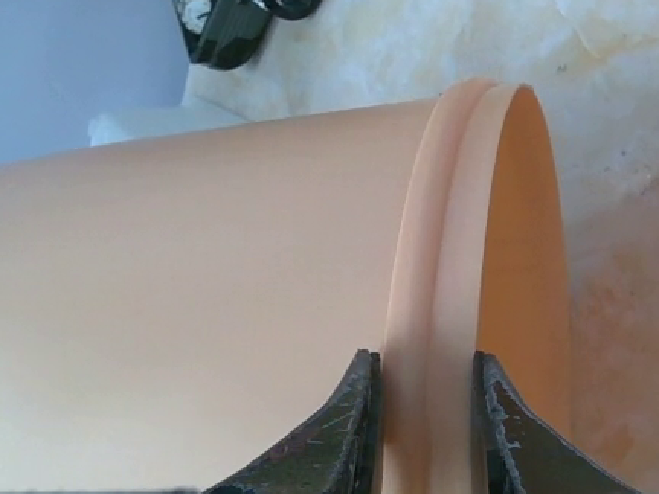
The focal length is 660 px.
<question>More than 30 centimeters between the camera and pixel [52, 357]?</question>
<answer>No.</answer>
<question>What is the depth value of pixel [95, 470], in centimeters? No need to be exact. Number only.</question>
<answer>16</answer>
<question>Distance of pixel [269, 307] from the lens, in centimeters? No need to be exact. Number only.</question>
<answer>16</answer>
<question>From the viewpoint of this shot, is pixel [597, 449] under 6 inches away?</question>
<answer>No.</answer>
